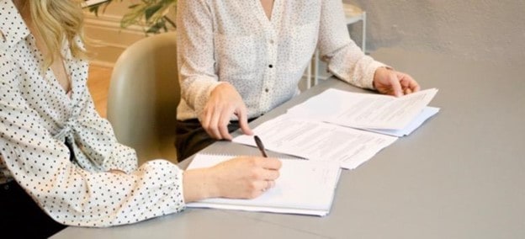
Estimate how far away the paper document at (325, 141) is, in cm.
137.2
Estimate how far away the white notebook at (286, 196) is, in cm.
112.9
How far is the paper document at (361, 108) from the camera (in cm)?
154.1
